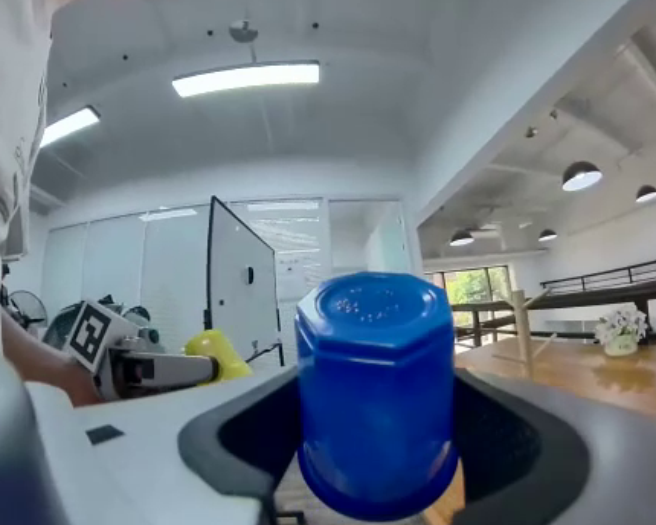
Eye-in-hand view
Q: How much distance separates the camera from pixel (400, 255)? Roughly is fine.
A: 2.7 meters
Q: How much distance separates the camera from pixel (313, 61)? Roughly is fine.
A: 1.5 meters
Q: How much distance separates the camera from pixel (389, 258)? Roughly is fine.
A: 2.7 meters
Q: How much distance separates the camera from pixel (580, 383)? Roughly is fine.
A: 0.4 meters
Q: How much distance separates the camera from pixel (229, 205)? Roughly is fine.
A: 2.7 meters
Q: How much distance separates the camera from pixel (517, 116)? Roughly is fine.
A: 1.0 meters
